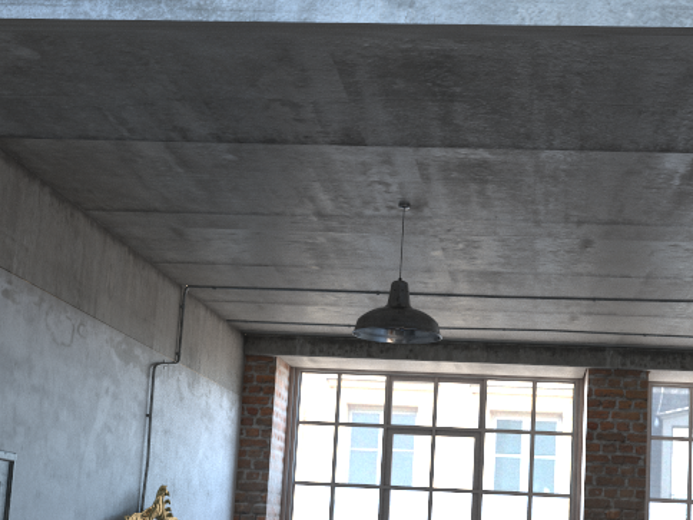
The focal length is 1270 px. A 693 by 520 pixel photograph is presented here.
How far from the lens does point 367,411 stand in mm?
12541

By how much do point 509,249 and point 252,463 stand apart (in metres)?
4.62

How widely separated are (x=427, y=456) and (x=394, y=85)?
8.69 metres

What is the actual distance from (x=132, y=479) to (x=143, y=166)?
9.29 ft

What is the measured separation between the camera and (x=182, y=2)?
3687 millimetres

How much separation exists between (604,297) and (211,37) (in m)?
6.08

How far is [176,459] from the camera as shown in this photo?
9840 millimetres

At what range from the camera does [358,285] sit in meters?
9.50

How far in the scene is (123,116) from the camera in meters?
4.54

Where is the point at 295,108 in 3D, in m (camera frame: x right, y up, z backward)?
(-0.17, 0.50, -4.32)

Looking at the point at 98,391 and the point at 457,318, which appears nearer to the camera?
the point at 98,391

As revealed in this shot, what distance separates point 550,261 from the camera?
8.32m

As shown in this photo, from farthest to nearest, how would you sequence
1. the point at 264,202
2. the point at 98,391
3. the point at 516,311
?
the point at 516,311 → the point at 98,391 → the point at 264,202

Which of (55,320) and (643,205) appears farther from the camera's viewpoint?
(55,320)

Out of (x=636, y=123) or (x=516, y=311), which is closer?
(x=636, y=123)

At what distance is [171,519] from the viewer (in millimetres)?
9313

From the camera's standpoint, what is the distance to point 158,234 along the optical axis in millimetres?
8294

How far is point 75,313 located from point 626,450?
5.71 metres

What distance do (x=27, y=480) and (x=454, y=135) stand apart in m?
3.68

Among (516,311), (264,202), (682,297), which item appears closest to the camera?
(264,202)

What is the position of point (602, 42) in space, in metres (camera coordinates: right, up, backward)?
(0.72, 0.61, -3.60)

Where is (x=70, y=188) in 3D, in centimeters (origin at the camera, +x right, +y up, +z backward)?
(-155, 40, -734)

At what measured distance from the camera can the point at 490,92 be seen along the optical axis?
159 inches
